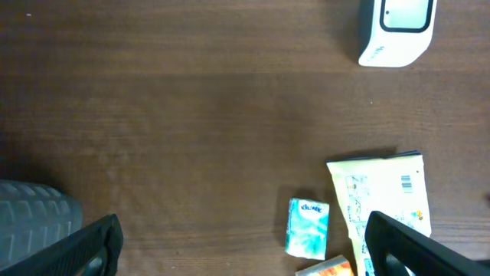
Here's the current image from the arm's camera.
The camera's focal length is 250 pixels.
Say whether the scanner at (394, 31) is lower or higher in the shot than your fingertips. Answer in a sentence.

In the shot, the scanner at (394, 31) appears higher than the fingertips.

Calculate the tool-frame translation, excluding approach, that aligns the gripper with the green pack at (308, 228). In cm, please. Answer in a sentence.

The sideways and vertical offset from the gripper's axis to the green pack at (308, 228) is 8.6 centimeters to the right and 18.9 centimeters down.

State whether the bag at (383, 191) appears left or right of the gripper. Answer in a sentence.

In the photo, the bag at (383, 191) is found to the right of the gripper.

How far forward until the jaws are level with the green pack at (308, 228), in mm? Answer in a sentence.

Along the tool axis, the green pack at (308, 228) sits beyond the tool tip by 181 millimeters.

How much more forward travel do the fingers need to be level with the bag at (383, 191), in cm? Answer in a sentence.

Along the tool axis, the bag at (383, 191) sits beyond the tool tip by 20.9 centimeters.

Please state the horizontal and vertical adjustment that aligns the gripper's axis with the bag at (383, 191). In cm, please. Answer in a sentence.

The in-plane displacement from the gripper axis to the bag at (383, 191) amounts to 19.4 centimeters to the right and 14.7 centimeters down.

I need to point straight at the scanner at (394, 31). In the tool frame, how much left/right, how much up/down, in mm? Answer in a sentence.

The alignment correction needed for the scanner at (394, 31) in the gripper's frame is 214 millimeters to the right and 55 millimeters up.

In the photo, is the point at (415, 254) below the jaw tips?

Yes.

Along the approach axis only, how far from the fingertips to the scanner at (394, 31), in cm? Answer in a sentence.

The along-axis distance from the fingertips to the scanner at (394, 31) works out to 31.7 centimeters.

